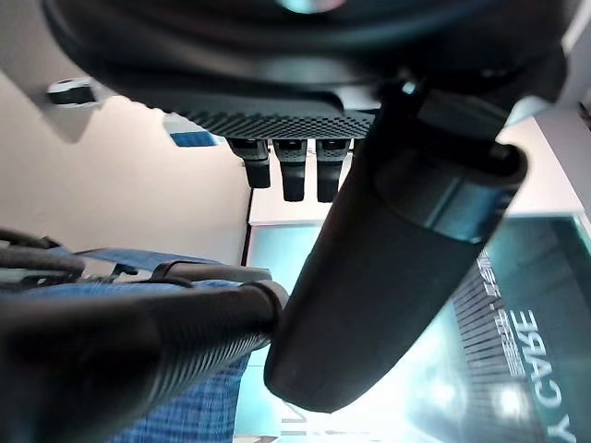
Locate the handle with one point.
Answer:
[128, 345]

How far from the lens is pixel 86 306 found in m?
0.070

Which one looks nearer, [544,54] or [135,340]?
[544,54]

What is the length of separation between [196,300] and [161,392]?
2.5 cm

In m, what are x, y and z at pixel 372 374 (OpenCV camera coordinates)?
(0.015, 0.033, 0.064)

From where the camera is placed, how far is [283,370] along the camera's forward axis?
0.069 metres

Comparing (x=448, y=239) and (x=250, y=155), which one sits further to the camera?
(x=250, y=155)

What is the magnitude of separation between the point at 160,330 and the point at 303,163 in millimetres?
116

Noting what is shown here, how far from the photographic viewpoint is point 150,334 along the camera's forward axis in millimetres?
75

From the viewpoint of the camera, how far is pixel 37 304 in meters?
0.063

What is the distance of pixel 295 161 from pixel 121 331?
0.373 feet

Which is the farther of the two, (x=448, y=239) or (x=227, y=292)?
(x=227, y=292)

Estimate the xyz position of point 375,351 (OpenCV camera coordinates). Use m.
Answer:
(0.015, 0.026, 0.061)

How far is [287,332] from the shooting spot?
65 mm

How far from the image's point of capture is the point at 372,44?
0.144 feet

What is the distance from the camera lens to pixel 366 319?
5.8cm

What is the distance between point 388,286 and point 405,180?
21 mm

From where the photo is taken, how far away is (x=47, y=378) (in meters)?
0.054
